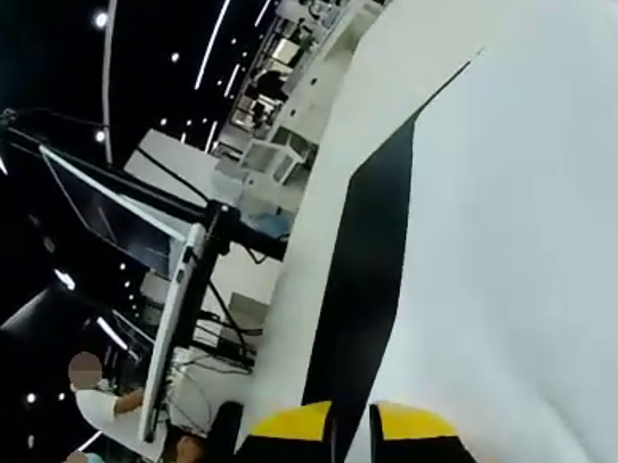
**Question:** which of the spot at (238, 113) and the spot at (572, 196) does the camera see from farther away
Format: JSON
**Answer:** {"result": "spot at (238, 113)"}

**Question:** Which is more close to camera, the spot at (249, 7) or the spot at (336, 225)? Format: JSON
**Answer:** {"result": "spot at (336, 225)"}

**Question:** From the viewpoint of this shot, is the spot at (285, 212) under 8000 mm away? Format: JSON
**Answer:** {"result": true}

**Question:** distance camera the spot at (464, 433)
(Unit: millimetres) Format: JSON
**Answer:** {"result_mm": 97}

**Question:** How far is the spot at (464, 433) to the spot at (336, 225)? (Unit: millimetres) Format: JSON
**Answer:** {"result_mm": 260}

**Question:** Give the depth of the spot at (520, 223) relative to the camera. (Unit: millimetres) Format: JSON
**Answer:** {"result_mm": 118}

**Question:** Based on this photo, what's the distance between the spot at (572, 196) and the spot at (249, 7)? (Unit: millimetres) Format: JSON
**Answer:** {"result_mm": 6325}

